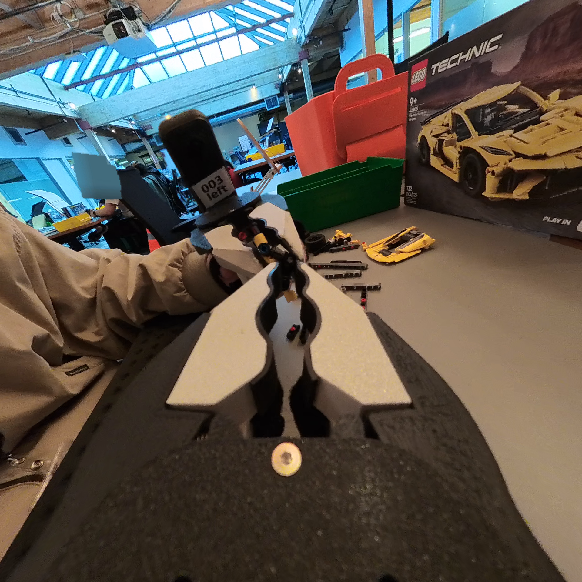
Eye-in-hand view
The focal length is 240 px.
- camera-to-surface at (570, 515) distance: 5.1 in.
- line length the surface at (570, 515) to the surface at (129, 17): 214.4 in.
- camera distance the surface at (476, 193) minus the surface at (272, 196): 6.6 in.
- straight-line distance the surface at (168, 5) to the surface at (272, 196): 221.5 in.
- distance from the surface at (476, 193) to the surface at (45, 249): 26.6 in.
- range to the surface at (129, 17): 129.0 in.
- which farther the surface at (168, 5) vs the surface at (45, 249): The surface at (168, 5).
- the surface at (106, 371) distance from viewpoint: 15.3 in.
